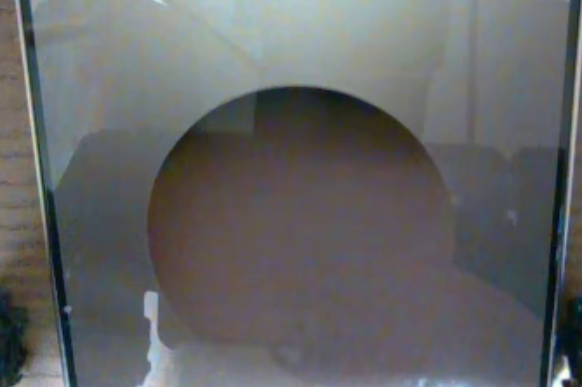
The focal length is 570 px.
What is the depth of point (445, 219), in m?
0.089
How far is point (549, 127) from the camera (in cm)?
8.5
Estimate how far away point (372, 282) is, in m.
0.092
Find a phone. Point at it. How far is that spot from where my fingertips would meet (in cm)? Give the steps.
Where the fingertips would meet: at (297, 328), depth ≈ 9.5 cm
Phone: at (301, 25), depth ≈ 8.1 cm
Ahead = object depth − fingertip depth = 8.1 − 9.5 = -1.4 cm
Right of the fingertips ≈ 0.1 cm
Down from the fingertips ≈ -4.9 cm
Total distance = √(ahead² + right² + down²) = √((-1.4)² + 0.1² + (-4.9)²) = 5.1 cm
